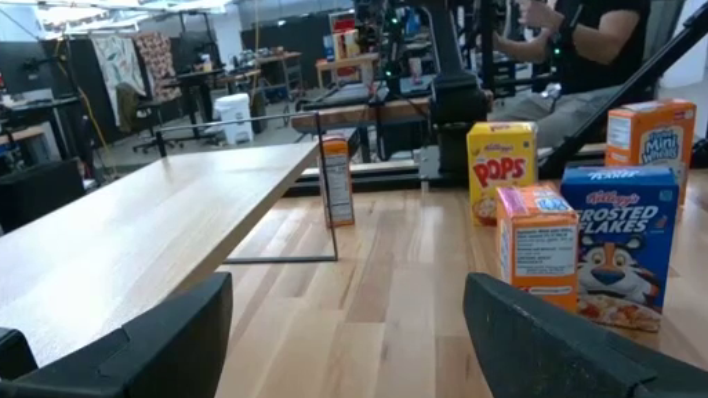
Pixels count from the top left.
With pixel columns counted from the left edge, is the blue cereal box at x=621, y=198's column minus the centre column positive or negative?
=> positive
Hit the orange box at x=536, y=214 sideways toward the farthest side edge of the frame. Which way is that, left or right?
=> left
Suppose you trimmed away the left half of the picture. Would most of the orange box at x=536, y=214 remain?
=> yes
Mirror this picture across its horizontal midline: is the blue cereal box at x=621, y=198 now left or right of centre?
=> right
